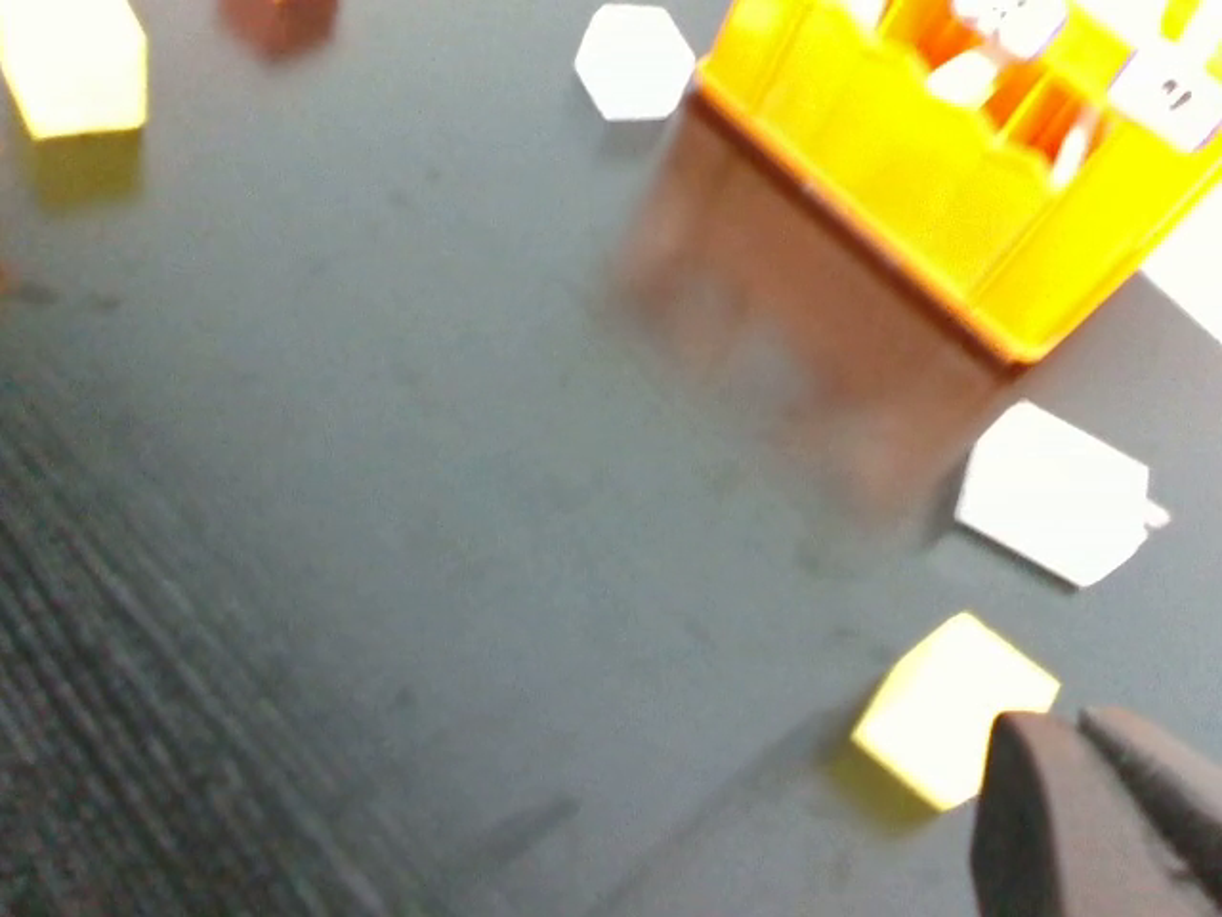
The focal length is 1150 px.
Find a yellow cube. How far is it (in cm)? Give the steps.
Pixel: (946, 709)
Edges: (894, 776), (1009, 644)
Span in the image = sqrt((1009 - 894)**2 + (776 - 644)**2) = 175 px
Physical span ~ 5.3 cm
Depth = focal length * physical span / span in the image = 1150 * 5.3 / 175 = 34.8 cm
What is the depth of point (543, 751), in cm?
32.2
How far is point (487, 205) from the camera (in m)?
0.438
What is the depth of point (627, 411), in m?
0.403
